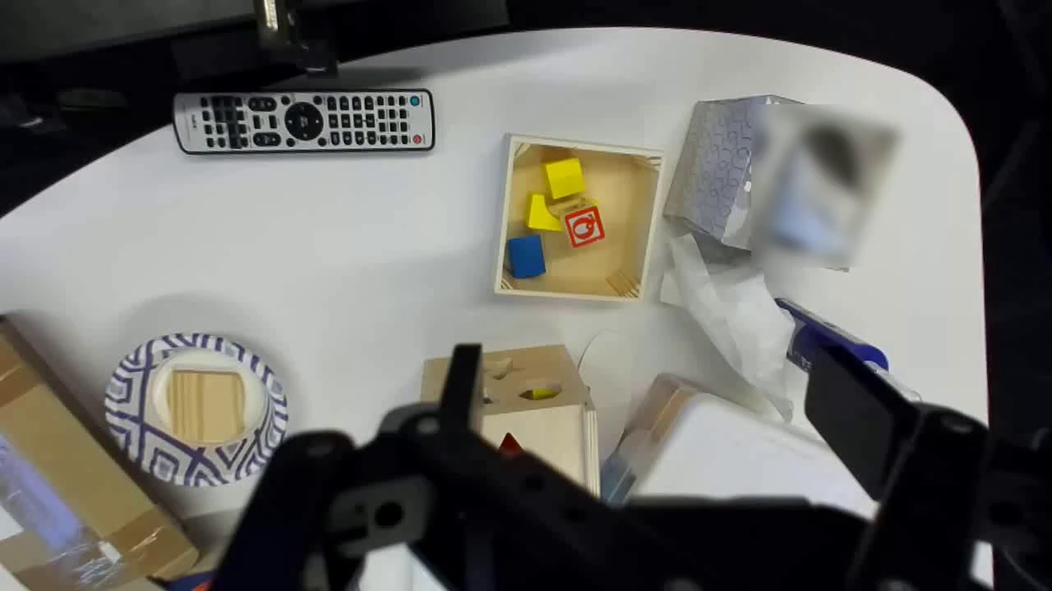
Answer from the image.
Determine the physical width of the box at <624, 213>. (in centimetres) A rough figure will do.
about 13 centimetres

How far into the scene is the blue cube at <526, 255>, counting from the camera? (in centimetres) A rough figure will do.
about 54 centimetres

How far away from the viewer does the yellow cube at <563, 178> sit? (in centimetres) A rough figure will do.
about 50 centimetres

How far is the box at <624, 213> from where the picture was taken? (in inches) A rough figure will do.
about 22 inches

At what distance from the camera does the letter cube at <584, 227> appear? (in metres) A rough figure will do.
about 0.50 metres

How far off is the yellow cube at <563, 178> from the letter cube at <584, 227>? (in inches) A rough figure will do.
about 2 inches

